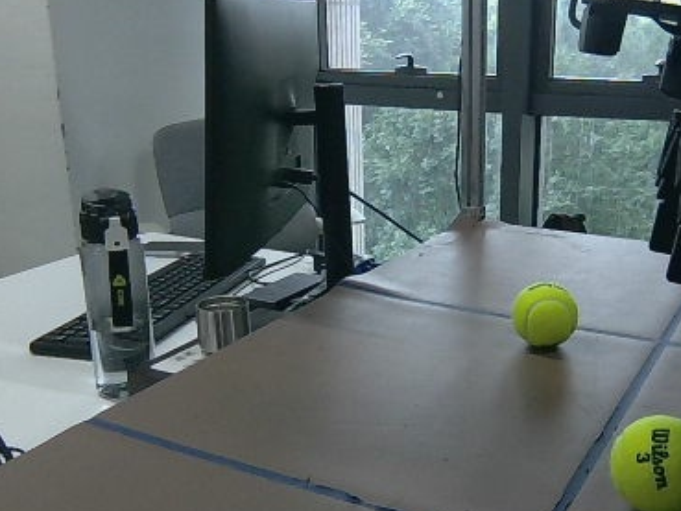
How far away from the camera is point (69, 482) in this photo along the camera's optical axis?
656mm

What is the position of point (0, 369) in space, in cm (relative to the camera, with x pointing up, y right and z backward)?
(-14.2, -41.7, -111.0)

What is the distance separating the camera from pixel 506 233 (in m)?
1.330

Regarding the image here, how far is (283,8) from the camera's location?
115.0cm

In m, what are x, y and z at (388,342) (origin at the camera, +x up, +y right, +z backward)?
(-0.091, 0.051, -0.902)

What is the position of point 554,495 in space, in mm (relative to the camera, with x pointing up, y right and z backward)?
(-174, 154, -604)

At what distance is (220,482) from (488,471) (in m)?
0.200

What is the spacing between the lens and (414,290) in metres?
1.071

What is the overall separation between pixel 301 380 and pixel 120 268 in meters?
0.278

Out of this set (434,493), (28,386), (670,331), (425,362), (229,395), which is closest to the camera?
(434,493)

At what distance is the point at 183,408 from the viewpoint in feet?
2.526

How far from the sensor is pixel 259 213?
1125 millimetres

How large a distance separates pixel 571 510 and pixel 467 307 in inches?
17.12

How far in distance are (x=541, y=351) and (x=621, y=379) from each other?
9.6cm

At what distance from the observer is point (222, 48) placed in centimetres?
95.0

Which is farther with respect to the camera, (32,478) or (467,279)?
(467,279)

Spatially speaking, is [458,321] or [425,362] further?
[458,321]

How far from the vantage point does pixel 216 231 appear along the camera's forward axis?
0.996 metres

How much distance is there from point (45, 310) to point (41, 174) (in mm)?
1131

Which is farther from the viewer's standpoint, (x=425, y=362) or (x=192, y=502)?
(x=425, y=362)

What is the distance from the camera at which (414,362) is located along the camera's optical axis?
0.850m

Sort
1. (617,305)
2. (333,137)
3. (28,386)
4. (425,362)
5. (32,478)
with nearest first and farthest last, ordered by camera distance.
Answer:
(32,478) < (425,362) < (617,305) < (28,386) < (333,137)

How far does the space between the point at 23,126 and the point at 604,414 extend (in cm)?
198.5
